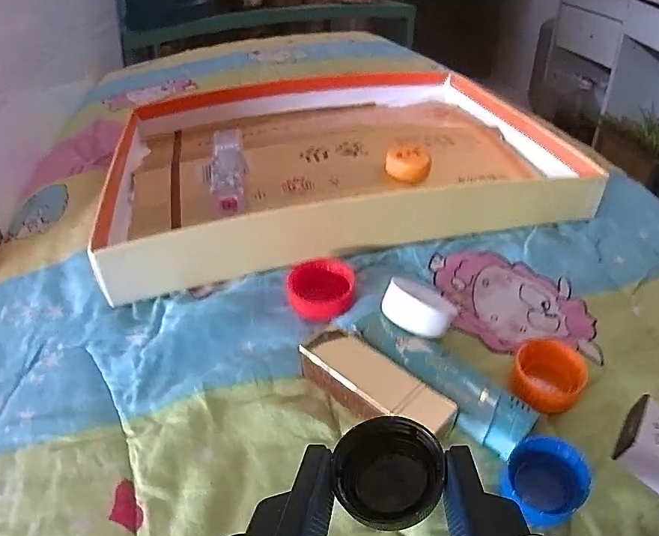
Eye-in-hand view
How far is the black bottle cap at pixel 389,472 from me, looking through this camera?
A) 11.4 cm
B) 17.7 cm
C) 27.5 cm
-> A
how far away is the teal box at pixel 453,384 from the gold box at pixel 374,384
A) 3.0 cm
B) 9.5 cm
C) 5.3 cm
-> A
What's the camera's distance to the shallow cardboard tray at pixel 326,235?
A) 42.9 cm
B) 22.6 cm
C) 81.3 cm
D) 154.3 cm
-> B
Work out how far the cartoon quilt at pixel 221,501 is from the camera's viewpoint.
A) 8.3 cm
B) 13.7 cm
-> B
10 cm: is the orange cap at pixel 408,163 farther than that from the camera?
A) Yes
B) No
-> A
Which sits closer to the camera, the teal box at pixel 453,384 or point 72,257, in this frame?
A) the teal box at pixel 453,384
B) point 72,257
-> A
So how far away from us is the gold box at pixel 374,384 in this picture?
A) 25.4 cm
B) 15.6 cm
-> B
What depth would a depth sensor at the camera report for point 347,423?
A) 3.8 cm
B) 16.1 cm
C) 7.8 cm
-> B
